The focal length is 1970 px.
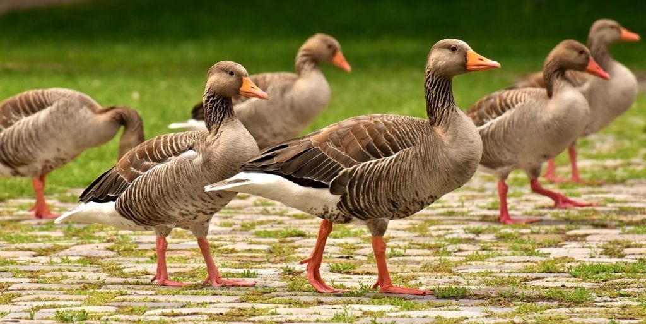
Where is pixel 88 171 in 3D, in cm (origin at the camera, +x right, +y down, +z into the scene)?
(-303, 12, 2537)

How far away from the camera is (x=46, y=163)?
2127 cm

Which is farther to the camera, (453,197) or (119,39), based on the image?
(119,39)

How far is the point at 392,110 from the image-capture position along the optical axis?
37000 millimetres

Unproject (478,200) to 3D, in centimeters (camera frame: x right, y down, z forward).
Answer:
(180, 44, 2277)

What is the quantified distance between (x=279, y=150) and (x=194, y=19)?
56827mm

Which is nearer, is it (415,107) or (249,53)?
(415,107)

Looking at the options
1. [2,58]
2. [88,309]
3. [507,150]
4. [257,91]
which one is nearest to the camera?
[88,309]

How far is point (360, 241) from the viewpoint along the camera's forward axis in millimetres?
17812

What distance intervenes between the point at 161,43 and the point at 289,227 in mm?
45336

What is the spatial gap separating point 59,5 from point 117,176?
59993 millimetres

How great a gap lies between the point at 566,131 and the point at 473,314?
8.46m

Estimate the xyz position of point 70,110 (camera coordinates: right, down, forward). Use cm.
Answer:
(-269, -55, 2105)

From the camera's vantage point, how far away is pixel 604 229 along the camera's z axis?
61.0ft

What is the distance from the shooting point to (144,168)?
14367 mm

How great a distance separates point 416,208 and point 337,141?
0.72 metres

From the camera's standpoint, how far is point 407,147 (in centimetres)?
1338

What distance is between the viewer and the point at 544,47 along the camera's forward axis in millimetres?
61375

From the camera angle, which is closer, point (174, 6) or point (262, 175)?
point (262, 175)

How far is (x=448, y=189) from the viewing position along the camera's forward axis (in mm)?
13570

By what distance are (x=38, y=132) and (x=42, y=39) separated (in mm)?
43834

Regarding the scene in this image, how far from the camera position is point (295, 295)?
1295cm

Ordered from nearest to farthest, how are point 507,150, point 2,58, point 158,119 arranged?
1. point 507,150
2. point 158,119
3. point 2,58
